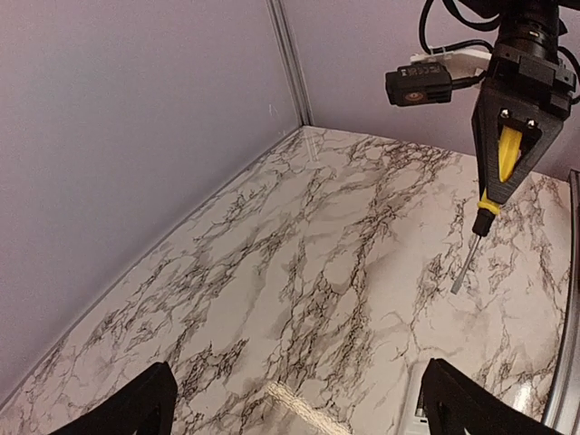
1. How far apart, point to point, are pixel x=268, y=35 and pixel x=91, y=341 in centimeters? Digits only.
80.7
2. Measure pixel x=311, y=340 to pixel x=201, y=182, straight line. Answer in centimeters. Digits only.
45.9
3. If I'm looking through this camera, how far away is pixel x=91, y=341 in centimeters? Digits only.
44.7
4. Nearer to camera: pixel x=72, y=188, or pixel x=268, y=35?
pixel x=72, y=188
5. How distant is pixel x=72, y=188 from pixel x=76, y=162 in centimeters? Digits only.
4.9
